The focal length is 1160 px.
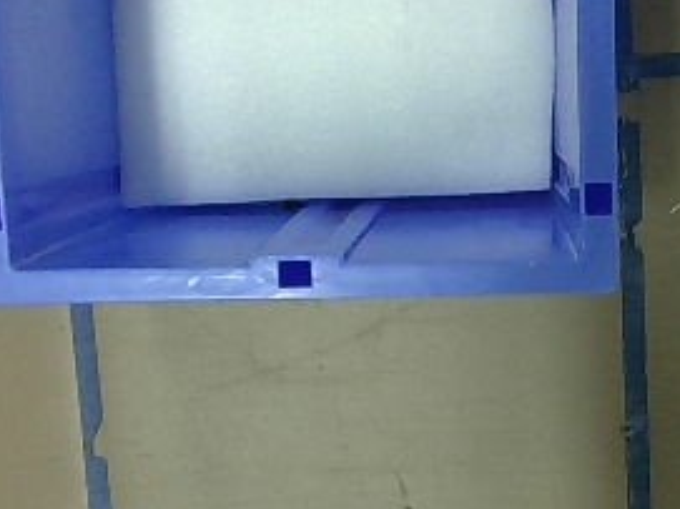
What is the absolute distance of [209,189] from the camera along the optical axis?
0.472 metres

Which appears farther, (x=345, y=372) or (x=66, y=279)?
(x=345, y=372)

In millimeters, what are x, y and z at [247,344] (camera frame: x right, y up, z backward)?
(-40, -40, -518)

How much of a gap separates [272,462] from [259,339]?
0.056 meters

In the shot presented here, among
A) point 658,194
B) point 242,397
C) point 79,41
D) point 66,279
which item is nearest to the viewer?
point 66,279

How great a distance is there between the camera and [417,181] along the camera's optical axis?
46.0 centimetres

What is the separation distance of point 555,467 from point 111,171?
22.7 cm

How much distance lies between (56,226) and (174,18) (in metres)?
0.100

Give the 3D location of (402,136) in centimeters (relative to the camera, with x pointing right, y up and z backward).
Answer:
(2.5, 4.7, -45.9)

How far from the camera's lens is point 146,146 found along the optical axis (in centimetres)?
47.3

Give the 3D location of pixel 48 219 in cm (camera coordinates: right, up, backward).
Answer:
(-10.0, 1.2, -41.6)

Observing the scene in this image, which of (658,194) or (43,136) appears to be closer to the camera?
(43,136)

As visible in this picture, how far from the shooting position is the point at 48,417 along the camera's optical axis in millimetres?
538

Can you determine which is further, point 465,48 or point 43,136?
point 465,48

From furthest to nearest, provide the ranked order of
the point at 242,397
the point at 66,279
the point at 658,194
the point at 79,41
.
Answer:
the point at 242,397 → the point at 658,194 → the point at 79,41 → the point at 66,279

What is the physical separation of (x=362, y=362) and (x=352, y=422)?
28 mm

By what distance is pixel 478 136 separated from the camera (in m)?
0.455

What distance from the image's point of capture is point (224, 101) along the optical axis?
46.7 centimetres

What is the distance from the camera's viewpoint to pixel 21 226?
39.6cm

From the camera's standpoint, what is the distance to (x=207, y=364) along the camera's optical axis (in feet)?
1.715

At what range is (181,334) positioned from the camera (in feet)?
1.712

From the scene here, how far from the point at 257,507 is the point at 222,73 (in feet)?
0.645
